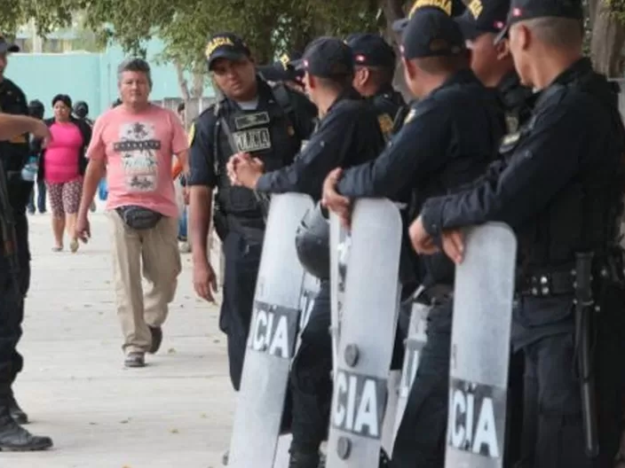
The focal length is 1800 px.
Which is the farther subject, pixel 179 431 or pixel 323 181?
pixel 179 431

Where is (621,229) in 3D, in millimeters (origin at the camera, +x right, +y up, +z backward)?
(981, 16, -5750)

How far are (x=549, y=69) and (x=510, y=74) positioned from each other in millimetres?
869

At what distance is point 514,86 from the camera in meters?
6.13

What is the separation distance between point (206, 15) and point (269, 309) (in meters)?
12.3

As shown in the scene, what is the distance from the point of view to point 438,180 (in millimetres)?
5931

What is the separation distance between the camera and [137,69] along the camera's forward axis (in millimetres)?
11332

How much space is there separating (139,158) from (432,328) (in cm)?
585

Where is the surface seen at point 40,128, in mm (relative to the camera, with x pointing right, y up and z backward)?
(-1291, 499, -8541)

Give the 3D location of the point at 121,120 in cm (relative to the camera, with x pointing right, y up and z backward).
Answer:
(-123, 73, -1158)

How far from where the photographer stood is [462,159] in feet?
19.3

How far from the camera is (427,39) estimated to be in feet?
19.4

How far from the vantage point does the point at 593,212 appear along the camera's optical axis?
5.34 m

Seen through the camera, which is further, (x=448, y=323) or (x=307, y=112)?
(x=307, y=112)

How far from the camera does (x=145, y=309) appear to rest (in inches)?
464

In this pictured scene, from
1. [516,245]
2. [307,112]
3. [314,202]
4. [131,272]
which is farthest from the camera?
[131,272]

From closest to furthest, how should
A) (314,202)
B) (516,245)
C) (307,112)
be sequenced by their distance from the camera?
1. (516,245)
2. (314,202)
3. (307,112)

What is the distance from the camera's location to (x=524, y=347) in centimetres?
547

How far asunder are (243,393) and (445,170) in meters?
1.51

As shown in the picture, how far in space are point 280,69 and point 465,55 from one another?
99.8 inches

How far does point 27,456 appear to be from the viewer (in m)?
8.71

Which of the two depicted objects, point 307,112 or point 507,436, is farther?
point 307,112

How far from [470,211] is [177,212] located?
21.7 ft
